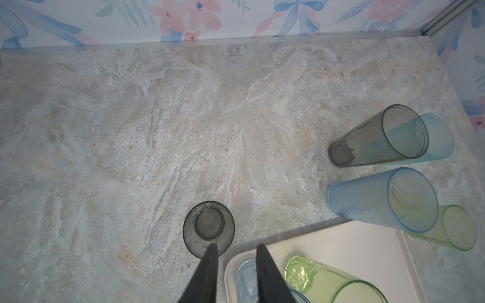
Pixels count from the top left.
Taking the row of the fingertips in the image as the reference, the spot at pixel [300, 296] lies below it.
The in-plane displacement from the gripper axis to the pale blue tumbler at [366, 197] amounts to 20 cm right and 9 cm down.
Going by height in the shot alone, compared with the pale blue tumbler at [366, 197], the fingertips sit lower.
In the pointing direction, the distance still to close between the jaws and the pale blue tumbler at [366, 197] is 14 cm.
